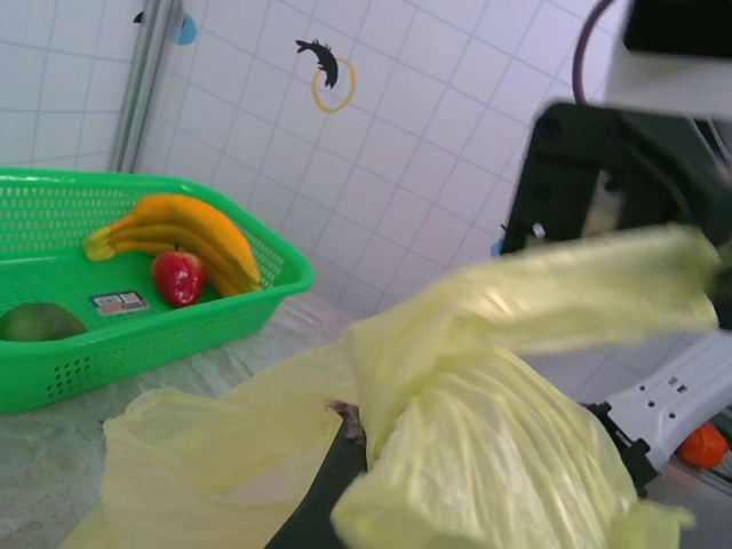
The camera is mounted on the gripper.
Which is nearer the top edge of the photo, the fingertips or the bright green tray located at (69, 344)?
the bright green tray located at (69, 344)
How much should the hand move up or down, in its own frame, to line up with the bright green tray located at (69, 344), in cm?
down 10.6
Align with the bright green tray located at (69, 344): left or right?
left
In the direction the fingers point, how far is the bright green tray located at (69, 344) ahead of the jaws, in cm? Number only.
17.5
